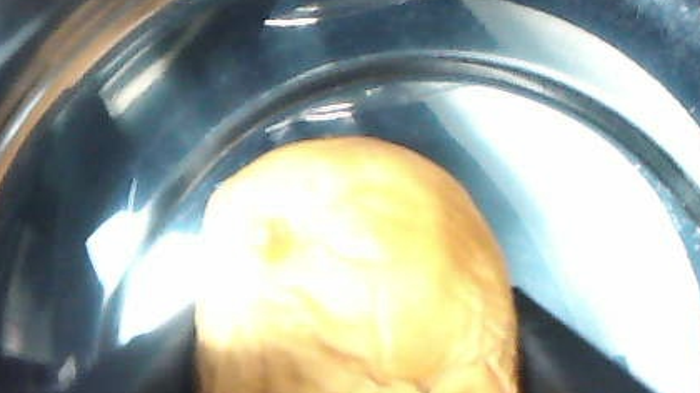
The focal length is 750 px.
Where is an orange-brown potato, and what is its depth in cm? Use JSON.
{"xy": [364, 340], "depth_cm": 9.3}
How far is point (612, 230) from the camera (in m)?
0.159
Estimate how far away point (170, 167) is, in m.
0.156
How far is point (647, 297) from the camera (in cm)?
15.8
